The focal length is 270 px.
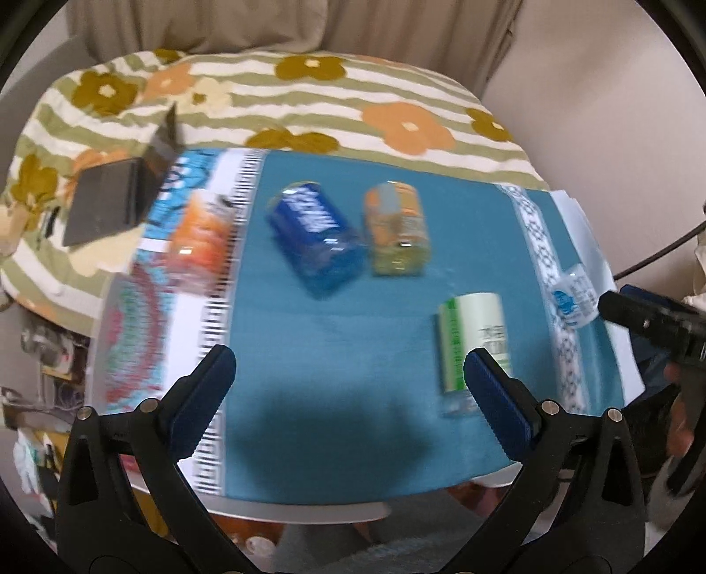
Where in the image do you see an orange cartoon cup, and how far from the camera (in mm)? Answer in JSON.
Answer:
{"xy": [201, 241], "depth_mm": 205}

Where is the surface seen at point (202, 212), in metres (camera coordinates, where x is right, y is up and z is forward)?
(-0.134, 0.053, 0.216)

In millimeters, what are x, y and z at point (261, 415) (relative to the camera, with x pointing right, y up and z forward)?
(-78, -126, 204)

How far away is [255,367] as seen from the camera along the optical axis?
0.221 meters

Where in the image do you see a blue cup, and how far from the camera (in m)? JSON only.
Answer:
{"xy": [316, 241], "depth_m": 0.222}

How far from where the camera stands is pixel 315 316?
0.253 meters

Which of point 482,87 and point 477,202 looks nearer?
point 477,202

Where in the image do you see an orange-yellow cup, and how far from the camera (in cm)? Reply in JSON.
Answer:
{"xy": [397, 234], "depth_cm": 24.3}

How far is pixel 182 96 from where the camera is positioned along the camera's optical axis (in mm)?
653

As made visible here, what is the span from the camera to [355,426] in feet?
0.701

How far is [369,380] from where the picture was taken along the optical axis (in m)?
0.235

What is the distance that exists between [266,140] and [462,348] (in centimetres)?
63.6

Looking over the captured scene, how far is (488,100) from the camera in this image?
109.2 cm

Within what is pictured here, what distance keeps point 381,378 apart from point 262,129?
2.202 ft

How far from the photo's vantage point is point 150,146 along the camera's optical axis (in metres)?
0.547

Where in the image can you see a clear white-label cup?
(572, 298)

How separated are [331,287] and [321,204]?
0.082 metres

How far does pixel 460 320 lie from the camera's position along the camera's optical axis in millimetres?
223

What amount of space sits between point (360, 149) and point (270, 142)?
22.7cm

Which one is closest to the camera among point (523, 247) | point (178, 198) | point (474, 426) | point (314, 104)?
point (474, 426)

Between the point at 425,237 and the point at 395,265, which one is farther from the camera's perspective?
the point at 395,265
